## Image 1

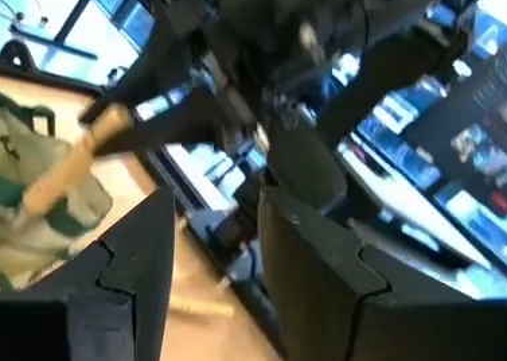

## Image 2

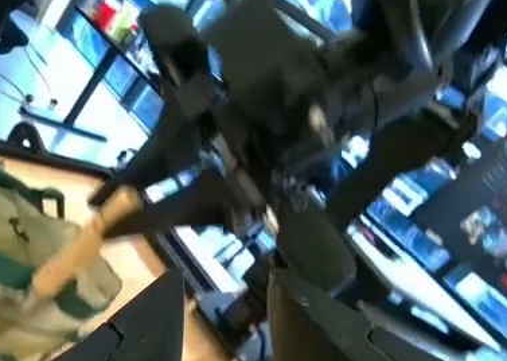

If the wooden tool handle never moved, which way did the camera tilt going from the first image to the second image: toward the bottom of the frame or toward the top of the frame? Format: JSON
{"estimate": "toward the top of the frame"}
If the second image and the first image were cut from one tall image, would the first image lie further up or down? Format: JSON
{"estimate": "down"}
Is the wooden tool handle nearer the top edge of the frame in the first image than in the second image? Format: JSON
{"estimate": "yes"}
